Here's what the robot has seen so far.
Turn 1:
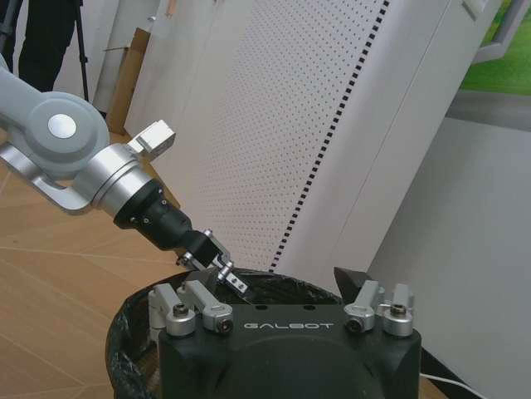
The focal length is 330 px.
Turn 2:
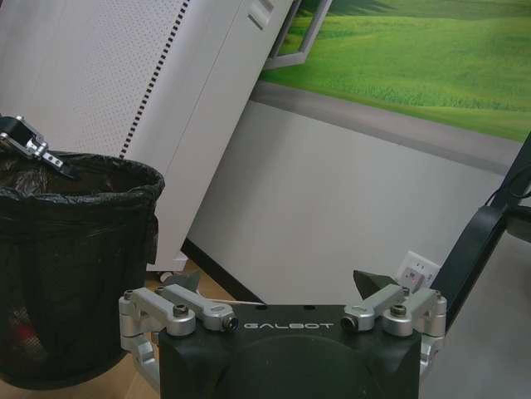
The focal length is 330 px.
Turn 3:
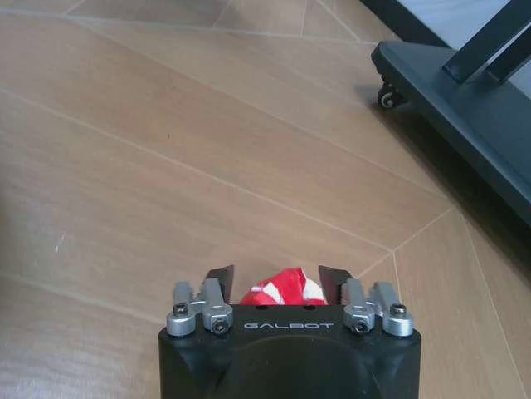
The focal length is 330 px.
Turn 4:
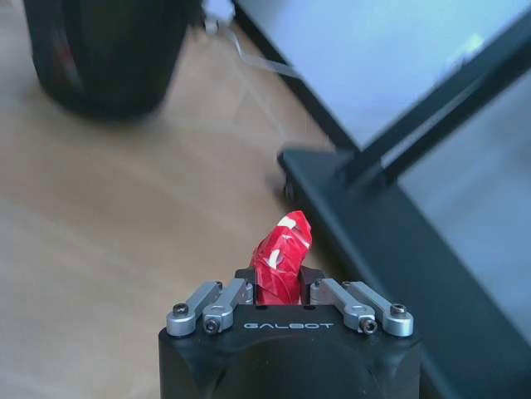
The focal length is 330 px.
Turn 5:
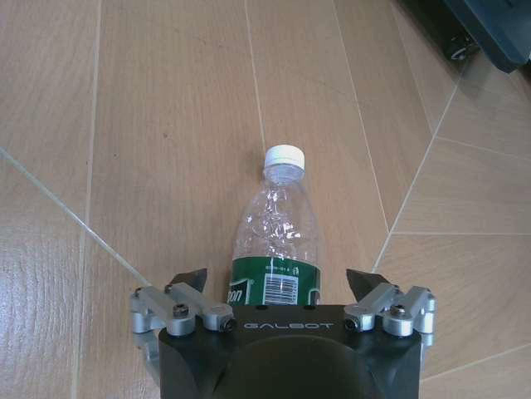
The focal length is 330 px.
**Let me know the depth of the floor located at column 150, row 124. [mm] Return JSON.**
{"result_mm": 251}

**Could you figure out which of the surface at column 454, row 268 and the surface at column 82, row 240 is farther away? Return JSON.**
{"result": "surface at column 454, row 268"}

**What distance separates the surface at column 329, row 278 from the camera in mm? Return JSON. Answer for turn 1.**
{"result_mm": 736}

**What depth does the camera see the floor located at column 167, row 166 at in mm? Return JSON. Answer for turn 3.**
{"result_mm": 292}

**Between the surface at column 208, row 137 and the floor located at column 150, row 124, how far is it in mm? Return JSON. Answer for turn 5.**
{"result_mm": 47}

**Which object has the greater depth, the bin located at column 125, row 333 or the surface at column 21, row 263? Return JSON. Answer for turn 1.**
{"result": "surface at column 21, row 263"}

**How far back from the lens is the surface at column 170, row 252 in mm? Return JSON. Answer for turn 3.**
{"result_mm": 241}

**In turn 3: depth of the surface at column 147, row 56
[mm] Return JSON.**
{"result_mm": 375}

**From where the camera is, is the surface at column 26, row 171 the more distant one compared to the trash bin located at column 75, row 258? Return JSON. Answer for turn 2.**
{"result": true}

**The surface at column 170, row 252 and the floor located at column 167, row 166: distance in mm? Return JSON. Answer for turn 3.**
{"result_mm": 88}

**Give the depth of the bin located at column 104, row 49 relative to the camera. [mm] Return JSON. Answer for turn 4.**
{"result_mm": 396}

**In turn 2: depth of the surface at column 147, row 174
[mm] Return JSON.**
{"result_mm": 483}

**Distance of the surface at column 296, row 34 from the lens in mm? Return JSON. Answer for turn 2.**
{"result_mm": 1216}

